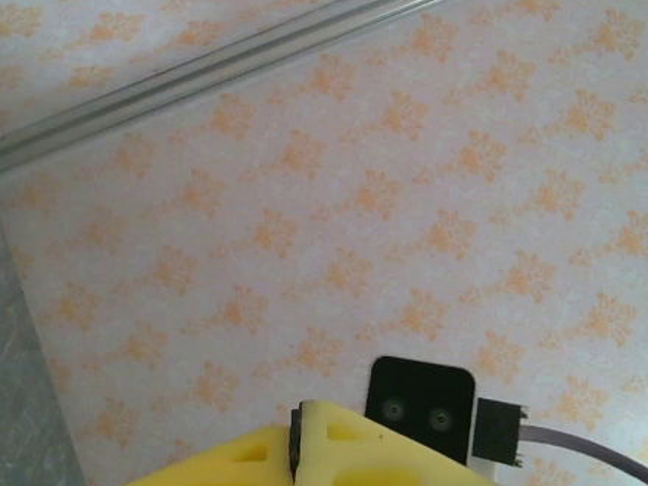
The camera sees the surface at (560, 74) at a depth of 645 mm.
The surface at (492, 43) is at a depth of 649 mm.
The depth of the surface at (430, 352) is 647 mm.
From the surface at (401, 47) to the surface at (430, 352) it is 342 mm.
